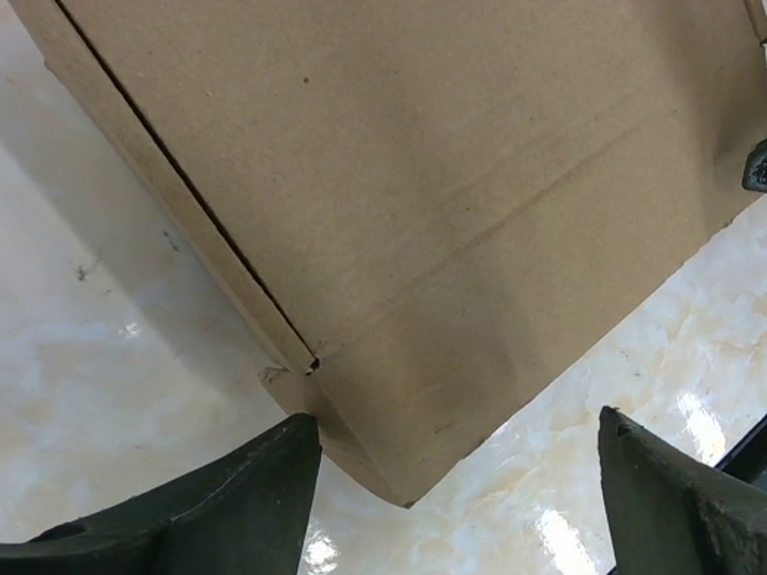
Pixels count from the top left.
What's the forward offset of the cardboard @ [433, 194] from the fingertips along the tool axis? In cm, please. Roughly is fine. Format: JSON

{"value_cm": 4}

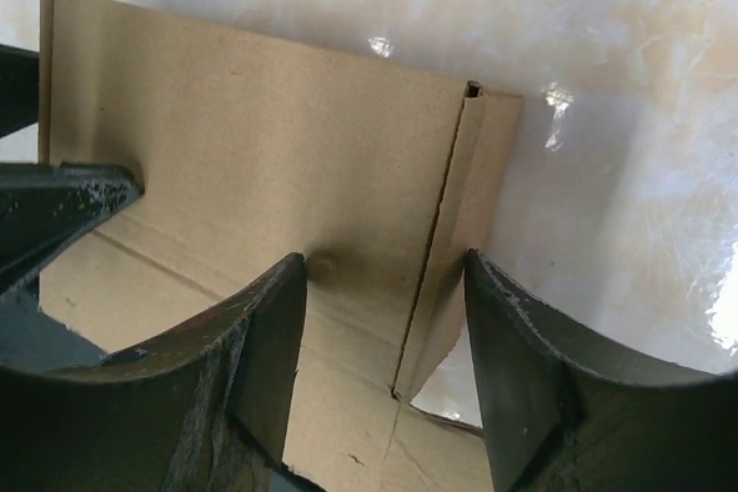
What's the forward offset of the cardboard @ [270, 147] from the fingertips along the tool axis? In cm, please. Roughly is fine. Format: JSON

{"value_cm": 3}

